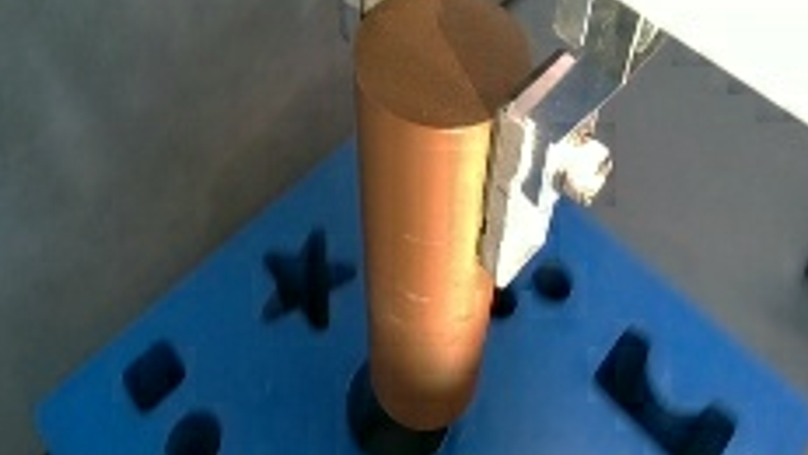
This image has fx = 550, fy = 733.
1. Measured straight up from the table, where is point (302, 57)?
0.046 m
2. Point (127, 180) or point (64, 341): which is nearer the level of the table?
point (64, 341)
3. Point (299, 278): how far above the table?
0.038 m
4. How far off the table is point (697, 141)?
0.000 m
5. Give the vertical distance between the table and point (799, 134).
0.000 m
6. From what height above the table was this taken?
0.248 m
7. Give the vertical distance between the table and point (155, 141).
0.055 m
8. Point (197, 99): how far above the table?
0.058 m
